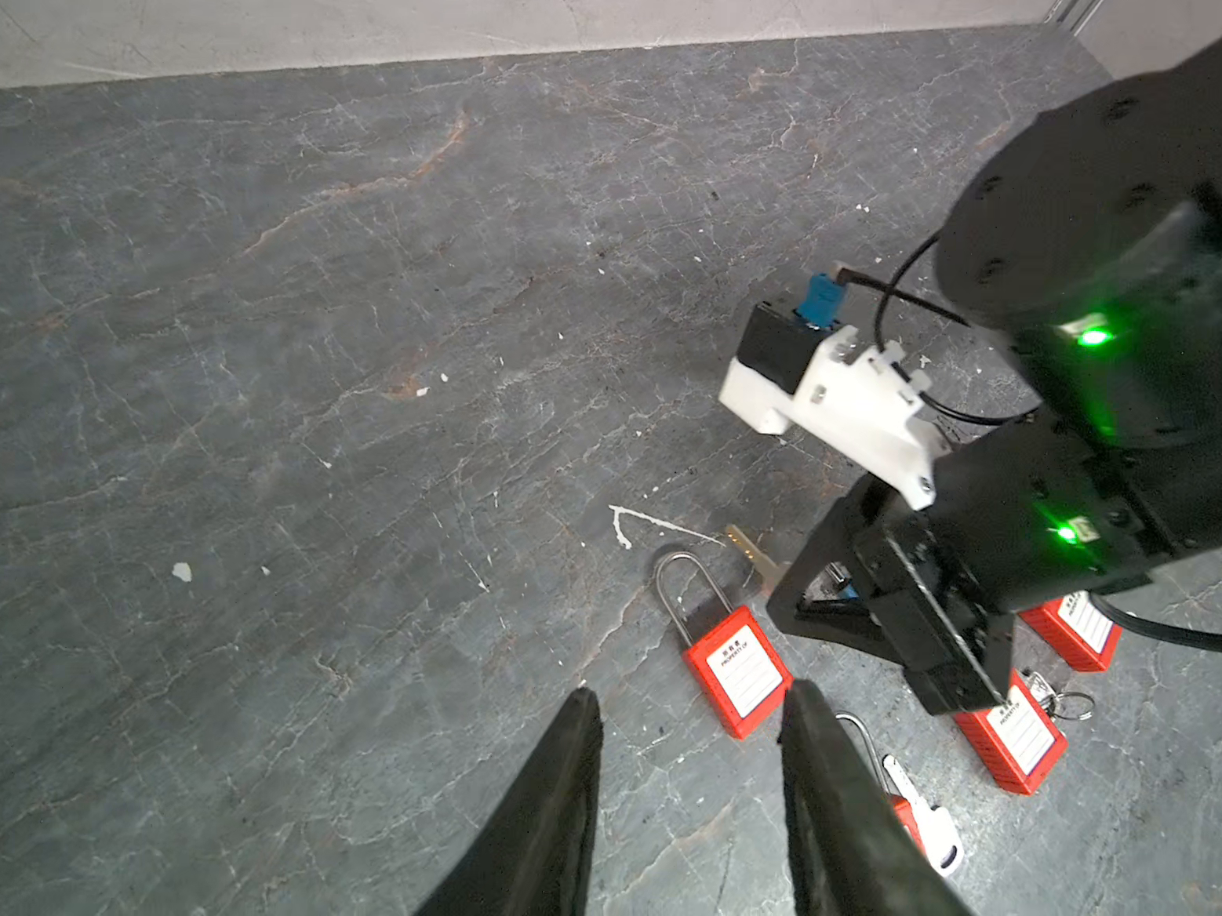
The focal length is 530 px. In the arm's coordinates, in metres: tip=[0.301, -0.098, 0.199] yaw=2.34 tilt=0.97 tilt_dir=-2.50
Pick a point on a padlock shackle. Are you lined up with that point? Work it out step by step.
Padlock shackle: at (679, 554)
Going straight down, the gripper lands at: (614, 727)
Offset right in the image ~ 0.033 m
Offset up in the image ~ 0.080 m
Image right, in the arm's axes = (cos(yaw), sin(yaw)) = (cos(2.34), sin(2.34)) = (-0.696, 0.718)
Image up, in the arm's axes = (-sin(yaw), cos(yaw)) = (-0.718, -0.696)
Move = offset right * image right + offset up * image up = 0.033 * (-0.696, 0.718) + 0.080 * (-0.718, -0.696) = (-0.080, -0.032) m
New position = tip + move = (0.301, -0.098) + (-0.080, -0.032) = (0.221, -0.130) m
Length of the move = sqrt((-0.080)**2 + (-0.032)**2) = 0.086 m
Lined up (within 0.02 m)? 0.086 >= 0.02, so no
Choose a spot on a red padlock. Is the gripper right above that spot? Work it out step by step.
Red padlock: at (736, 666)
Going straight down, the gripper lands at: (614, 727)
Offset right in the image ~ 0.058 m
Offset up in the image ~ 0.024 m
Image right, in the arm's axes = (cos(yaw), sin(yaw)) = (cos(2.34), sin(2.34)) = (-0.696, 0.718)
Image up, in the arm's axes = (-sin(yaw), cos(yaw)) = (-0.718, -0.696)
Move = offset right * image right + offset up * image up = 0.058 * (-0.696, 0.718) + 0.024 * (-0.718, -0.696) = (-0.058, 0.025) m
New position = tip + move = (0.301, -0.098) + (-0.058, 0.025) = (0.243, -0.073) m
Length of the move = sqrt((-0.058)**2 + 0.025**2) = 0.063 m
Lined up (within 0.02 m)? 0.063 >= 0.02, so no
